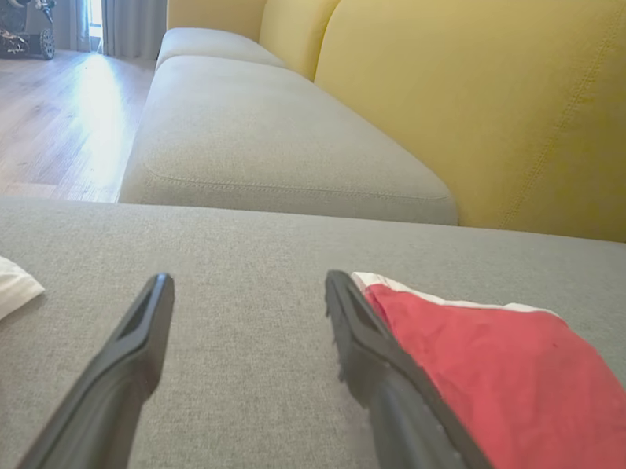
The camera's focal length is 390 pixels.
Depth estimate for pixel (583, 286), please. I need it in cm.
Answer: Maybe 39.6 cm.
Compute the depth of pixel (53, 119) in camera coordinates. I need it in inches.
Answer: It's about 60.4 in away.
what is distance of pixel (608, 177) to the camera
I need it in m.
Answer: It's about 0.670 m away.
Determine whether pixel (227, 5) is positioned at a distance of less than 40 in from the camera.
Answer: no
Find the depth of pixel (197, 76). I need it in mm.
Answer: The camera is 1016 mm from pixel (197, 76).
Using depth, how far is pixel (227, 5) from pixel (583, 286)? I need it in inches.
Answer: Around 106.6 in.
